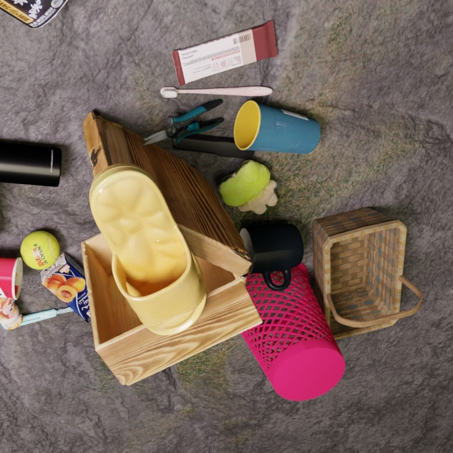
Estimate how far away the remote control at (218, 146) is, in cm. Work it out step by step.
Edge pixels: (172, 143), (253, 153)
Physical span across the line of sight ~ 13.4 cm
Apparent span = sqrt((253 - 172)**2 + (153 - 143)**2) = 82 px
Focal length ~ 590 px
Distance from the camera = focal length * physical span / apparent span = 590 * 13.4 / 82 = 96.4 cm
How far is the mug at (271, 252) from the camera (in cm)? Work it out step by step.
Edge pixels: (274, 222), (274, 290)
Physical span across the line of sight ~ 12.3 cm
Apparent span = 290 - 222 = 68 px
Distance from the camera = focal length * physical span / apparent span = 590 * 12.3 / 68 = 106.7 cm
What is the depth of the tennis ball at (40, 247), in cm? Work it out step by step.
Edge pixels: (20, 251), (60, 251)
Physical span across the line of sight ~ 6.8 cm
Apparent span = 60 - 20 = 40 px
Distance from the camera = focal length * physical span / apparent span = 590 * 6.8 / 40 = 100.3 cm
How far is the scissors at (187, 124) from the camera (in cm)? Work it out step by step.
Edge pixels: (143, 144), (222, 100)
Physical span across the line of sight ~ 14.1 cm
Apparent span = sqrt((222 - 143)**2 + (144 - 100)**2) = 90 px
Distance from the camera = focal length * physical span / apparent span = 590 * 14.1 / 90 = 92.4 cm
